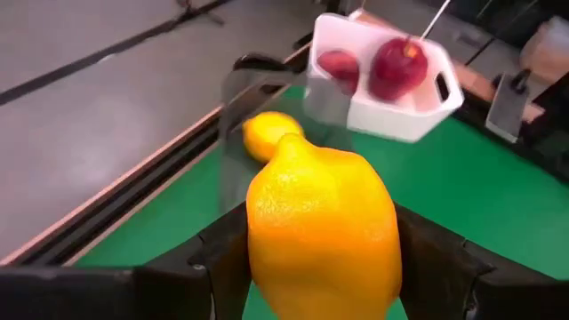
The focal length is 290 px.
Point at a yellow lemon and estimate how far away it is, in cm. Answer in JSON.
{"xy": [324, 253], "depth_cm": 7.9}
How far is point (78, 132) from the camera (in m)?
1.303
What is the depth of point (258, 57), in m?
0.403
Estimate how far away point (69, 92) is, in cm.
141.4
